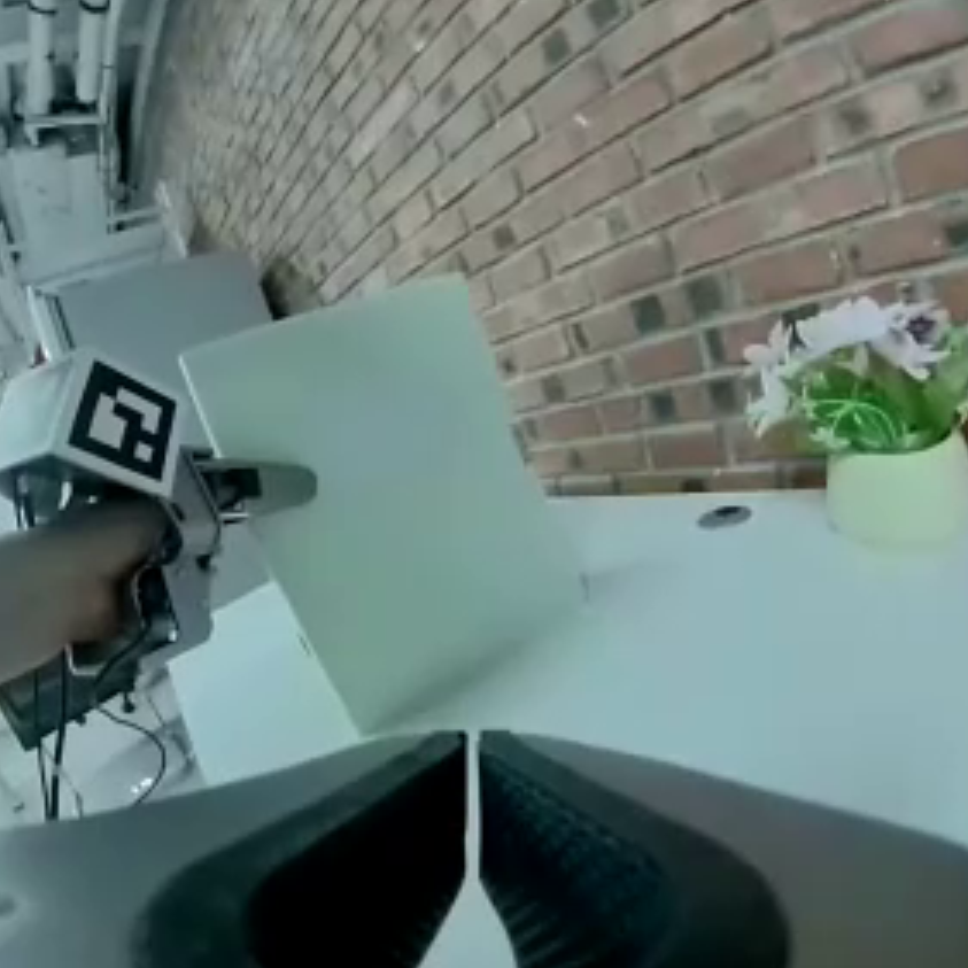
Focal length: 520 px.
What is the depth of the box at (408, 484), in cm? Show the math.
Actual size ≈ 22.6 cm
Edge pixels: (261, 552), (515, 436)
Apparent size = √((515 - 261)² + (552 - 436)²) = 279 px
Depth = focal length × actual size / apparent size = 520 × 22.6 / 279 = 42.1 cm
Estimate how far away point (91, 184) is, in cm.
202.5
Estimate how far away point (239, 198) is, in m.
1.328
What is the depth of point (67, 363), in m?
0.217
